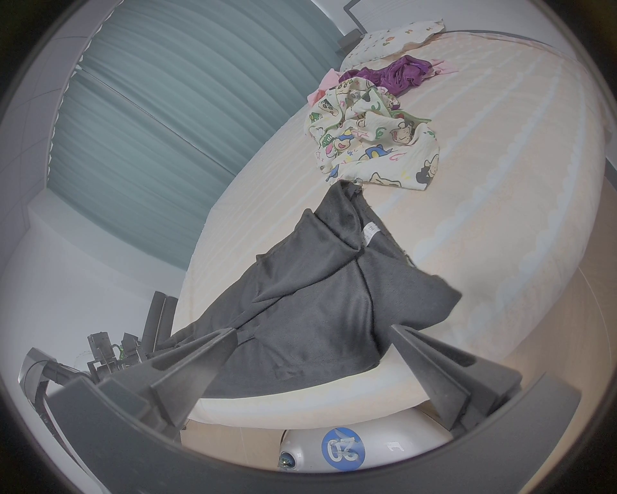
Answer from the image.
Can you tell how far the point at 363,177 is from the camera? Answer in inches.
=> Approx. 8.3 inches.
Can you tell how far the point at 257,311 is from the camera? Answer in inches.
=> Approx. 9.2 inches.
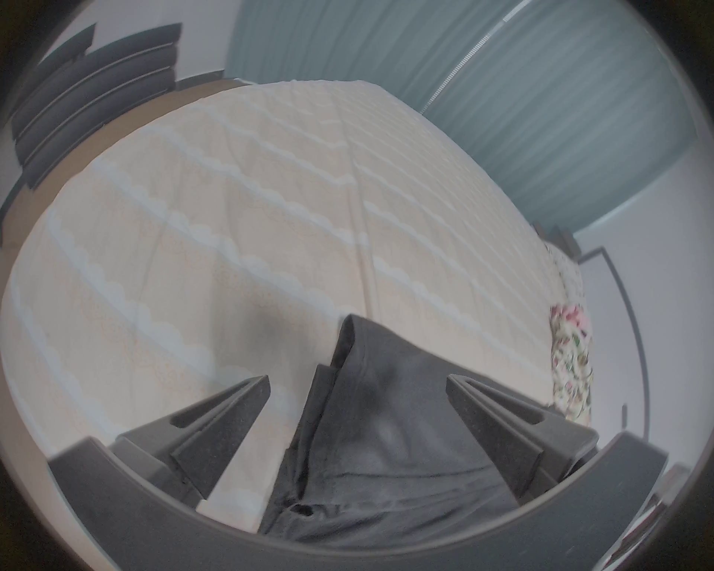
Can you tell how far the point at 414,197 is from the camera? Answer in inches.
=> Approx. 11.3 inches.
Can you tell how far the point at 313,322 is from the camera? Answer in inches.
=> Approx. 5.5 inches.
